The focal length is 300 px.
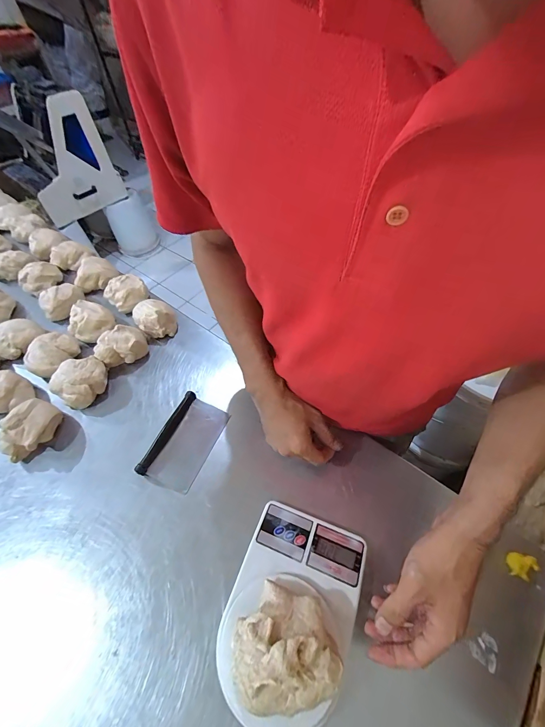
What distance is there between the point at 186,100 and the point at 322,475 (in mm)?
485

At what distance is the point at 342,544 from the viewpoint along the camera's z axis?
1.387ft

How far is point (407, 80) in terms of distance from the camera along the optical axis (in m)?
0.127

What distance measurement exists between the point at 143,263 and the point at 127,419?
68.21 inches

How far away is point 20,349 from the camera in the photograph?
63.3 centimetres

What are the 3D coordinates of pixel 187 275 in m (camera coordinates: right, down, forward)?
(-0.561, -0.579, 1.993)

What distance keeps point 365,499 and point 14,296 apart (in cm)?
94.8

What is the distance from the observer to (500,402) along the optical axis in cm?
34.1

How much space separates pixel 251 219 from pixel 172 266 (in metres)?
1.971

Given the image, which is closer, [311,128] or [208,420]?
[311,128]

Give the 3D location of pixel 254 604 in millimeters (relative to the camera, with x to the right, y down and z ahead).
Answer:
(-22, 299, 376)

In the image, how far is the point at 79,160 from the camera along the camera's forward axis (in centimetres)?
156.0

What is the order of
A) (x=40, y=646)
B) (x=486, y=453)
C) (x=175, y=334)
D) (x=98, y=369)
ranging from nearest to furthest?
(x=486, y=453) < (x=40, y=646) < (x=98, y=369) < (x=175, y=334)

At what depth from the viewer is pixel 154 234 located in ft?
7.058

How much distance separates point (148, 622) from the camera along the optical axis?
1.291 ft

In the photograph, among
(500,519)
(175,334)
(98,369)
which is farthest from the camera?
(175,334)

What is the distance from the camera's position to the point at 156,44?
7.47 inches

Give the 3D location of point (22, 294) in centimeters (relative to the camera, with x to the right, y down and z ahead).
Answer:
(-65.2, -18.0, 79.0)

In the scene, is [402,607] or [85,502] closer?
[402,607]

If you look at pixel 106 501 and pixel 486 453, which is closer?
pixel 486 453

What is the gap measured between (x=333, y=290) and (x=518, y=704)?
0.505 m

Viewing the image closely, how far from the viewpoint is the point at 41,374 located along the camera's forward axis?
2.002ft

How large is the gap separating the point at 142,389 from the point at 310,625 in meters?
0.468
